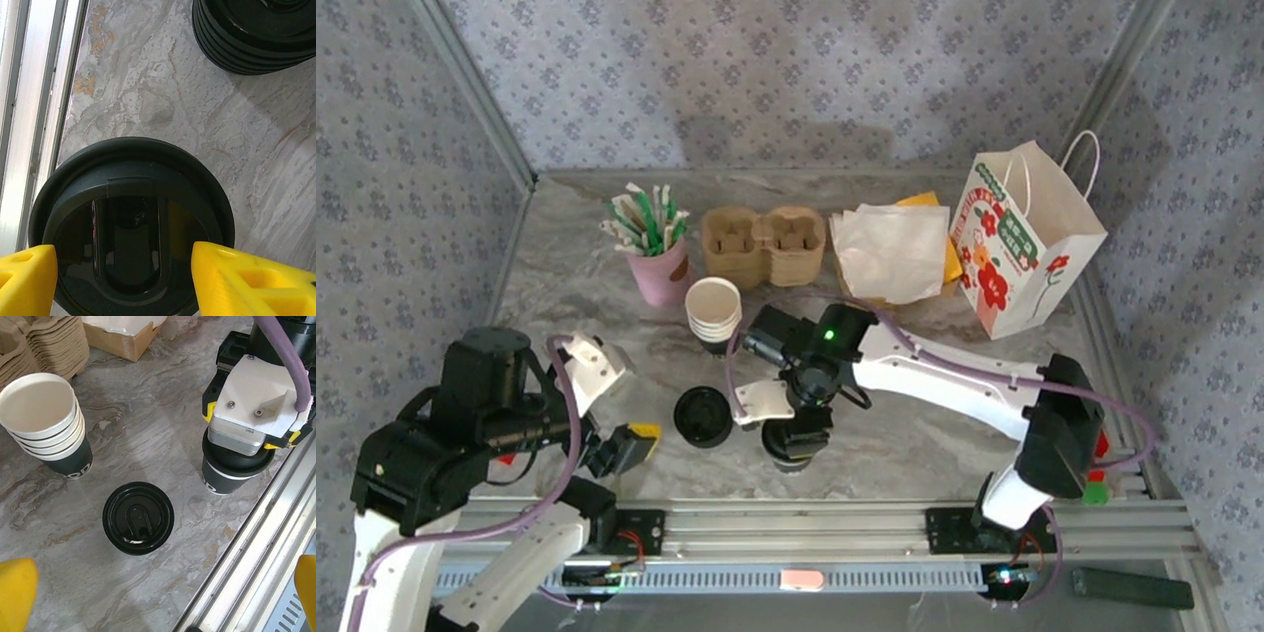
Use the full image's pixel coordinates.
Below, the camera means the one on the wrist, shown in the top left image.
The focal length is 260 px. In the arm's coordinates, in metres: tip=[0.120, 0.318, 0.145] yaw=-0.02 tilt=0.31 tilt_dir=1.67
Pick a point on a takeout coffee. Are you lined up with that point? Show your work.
Takeout coffee: pixel (131, 198)
Where the gripper would land: (125, 250)
Gap right in the picture ≈ 0.003 m
Gap up in the picture ≈ 0.020 m
Picture right, in the arm's axes = (cos(yaw), sin(yaw)) = (cos(-0.02), sin(-0.02)) = (1.000, -0.020)
Picture up, in the arm's axes = (-sin(yaw), cos(yaw)) = (0.020, 1.000)
Move = gap right × picture right + gap up × picture up = 0.003 × (1.000, -0.020) + 0.020 × (0.020, 1.000) = (0.003, 0.020) m
New position = tip + move = (0.120, 0.318) + (0.003, 0.020) = (0.123, 0.338) m
Distance to move = √(0.003² + 0.020²) = 0.02022 m
Lined up (within 0.02 m)? 0.02022 ≥ 0.02, so no
